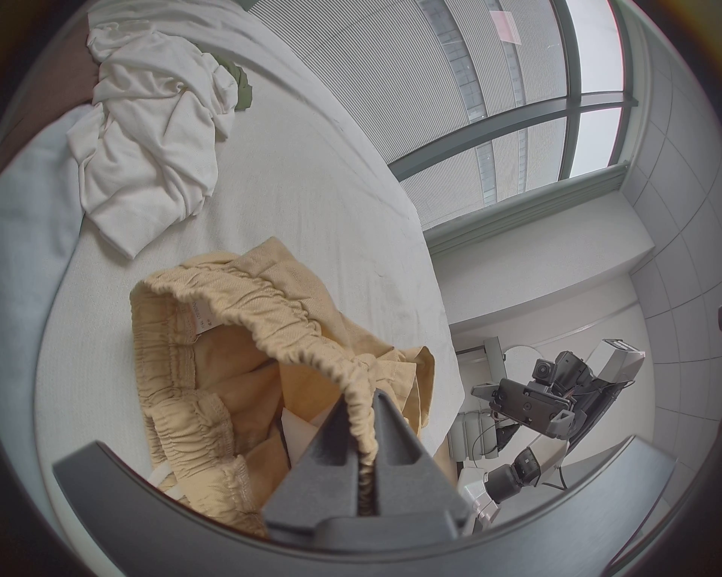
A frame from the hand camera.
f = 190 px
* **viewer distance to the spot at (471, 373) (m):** 2.21
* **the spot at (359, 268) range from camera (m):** 0.35
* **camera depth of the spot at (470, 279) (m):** 1.85
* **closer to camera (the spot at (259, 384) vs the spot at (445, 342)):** spot at (259, 384)
